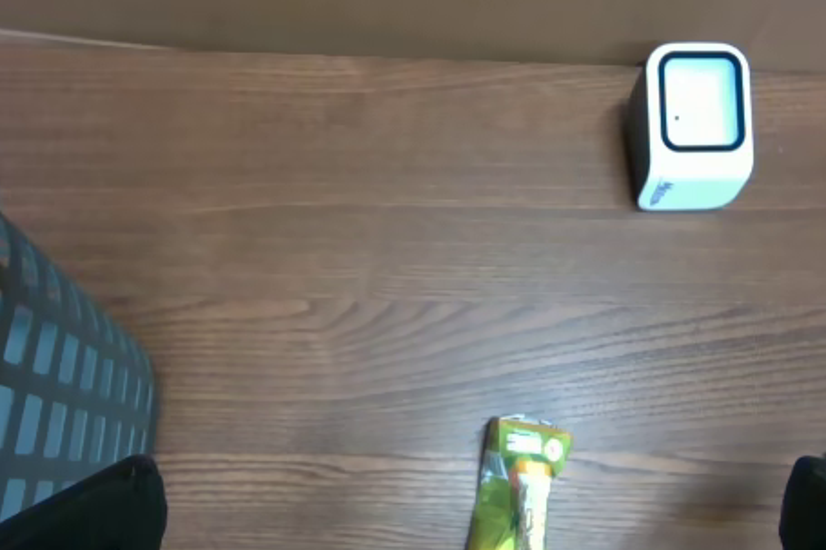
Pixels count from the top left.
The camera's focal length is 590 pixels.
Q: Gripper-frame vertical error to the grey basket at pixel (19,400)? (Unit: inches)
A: Down by 3.5 inches.
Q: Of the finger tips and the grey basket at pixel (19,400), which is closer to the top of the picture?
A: The grey basket at pixel (19,400).
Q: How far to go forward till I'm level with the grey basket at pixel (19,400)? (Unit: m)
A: 0.138 meters.
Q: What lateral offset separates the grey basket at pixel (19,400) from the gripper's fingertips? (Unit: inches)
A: Left by 7.8 inches.
